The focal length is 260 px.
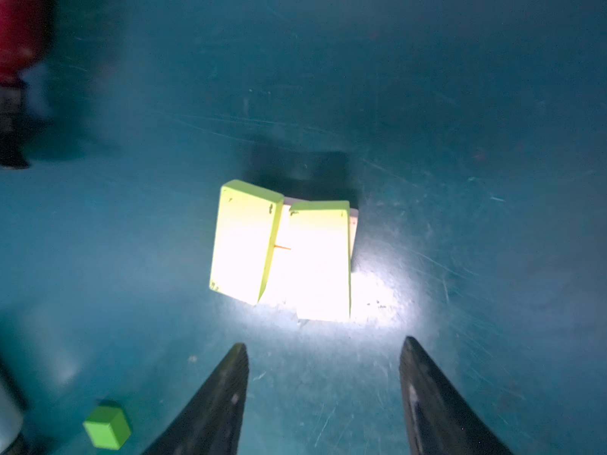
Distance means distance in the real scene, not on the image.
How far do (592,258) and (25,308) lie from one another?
1.385 feet

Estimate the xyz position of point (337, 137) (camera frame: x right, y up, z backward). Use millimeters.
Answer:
(19, 47, -137)

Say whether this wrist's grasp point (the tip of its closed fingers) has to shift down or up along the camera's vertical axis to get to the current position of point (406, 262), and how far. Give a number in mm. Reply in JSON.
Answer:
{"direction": "up", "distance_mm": 25}

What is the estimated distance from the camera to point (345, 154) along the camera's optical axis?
5.49 inches

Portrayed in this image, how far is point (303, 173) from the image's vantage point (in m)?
0.148

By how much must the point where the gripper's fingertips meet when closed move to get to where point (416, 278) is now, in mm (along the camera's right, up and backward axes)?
(65, 15, -58)

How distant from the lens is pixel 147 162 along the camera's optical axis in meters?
0.169

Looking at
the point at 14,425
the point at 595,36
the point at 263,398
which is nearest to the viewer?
the point at 595,36

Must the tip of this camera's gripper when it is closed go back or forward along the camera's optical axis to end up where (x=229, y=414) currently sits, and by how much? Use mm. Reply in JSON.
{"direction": "back", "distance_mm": 20}

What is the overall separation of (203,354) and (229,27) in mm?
216

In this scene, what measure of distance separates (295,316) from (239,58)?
0.508 feet

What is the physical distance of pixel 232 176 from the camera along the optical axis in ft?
0.522

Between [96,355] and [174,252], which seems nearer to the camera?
[174,252]

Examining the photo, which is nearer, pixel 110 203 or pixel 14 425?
pixel 110 203

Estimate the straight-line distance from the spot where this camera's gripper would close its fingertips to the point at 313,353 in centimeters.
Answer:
10.4

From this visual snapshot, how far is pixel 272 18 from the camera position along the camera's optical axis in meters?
0.124

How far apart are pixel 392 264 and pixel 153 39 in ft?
0.603

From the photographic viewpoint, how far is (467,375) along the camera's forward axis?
0.170m

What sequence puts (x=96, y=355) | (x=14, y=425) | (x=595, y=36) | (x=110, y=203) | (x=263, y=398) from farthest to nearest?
(x=14, y=425)
(x=96, y=355)
(x=263, y=398)
(x=110, y=203)
(x=595, y=36)

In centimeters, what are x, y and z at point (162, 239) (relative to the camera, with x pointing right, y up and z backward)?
(-9.9, -0.7, -18.8)

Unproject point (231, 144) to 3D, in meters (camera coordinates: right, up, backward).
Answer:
(-0.042, 0.047, -0.152)

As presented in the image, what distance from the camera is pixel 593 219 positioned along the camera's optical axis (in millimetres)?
122

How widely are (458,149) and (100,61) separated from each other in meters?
0.210

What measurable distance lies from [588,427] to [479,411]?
64 mm

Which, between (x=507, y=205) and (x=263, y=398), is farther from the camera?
(x=263, y=398)

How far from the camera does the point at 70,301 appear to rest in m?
0.232

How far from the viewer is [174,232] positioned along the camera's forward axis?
0.184 meters
